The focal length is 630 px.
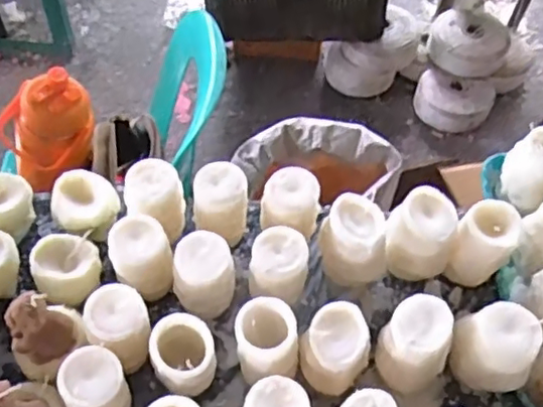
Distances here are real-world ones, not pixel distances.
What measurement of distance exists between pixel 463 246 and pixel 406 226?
69 mm

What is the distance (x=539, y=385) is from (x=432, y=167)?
0.82 m

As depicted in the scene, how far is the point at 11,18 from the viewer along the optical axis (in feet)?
6.43

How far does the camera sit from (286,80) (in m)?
1.86

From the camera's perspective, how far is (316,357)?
60.2 cm

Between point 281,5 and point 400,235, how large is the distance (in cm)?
107.4

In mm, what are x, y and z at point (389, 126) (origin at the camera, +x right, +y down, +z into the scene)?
(329, -216, 1787)

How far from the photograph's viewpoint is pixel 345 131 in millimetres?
1081

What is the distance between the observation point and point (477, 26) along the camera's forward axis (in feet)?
5.75

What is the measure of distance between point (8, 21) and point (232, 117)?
792mm

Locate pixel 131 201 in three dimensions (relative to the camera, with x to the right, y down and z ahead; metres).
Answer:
(-0.152, -0.002, 0.684)

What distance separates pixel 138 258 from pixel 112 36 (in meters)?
1.45

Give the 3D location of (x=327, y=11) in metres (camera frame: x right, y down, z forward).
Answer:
(0.144, -0.490, 1.624)

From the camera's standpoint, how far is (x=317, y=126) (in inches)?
42.90

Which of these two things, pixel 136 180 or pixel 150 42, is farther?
pixel 150 42

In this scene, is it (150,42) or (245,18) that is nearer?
(245,18)

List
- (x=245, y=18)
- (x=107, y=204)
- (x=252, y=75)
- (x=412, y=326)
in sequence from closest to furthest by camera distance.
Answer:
(x=412, y=326) < (x=107, y=204) < (x=245, y=18) < (x=252, y=75)

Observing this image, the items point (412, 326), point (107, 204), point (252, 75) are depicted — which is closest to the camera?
point (412, 326)

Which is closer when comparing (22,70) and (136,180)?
(136,180)

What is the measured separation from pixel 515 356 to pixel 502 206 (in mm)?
156

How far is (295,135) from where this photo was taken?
108.3cm

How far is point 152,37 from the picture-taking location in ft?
6.34

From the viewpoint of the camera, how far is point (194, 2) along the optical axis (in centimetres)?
194.1
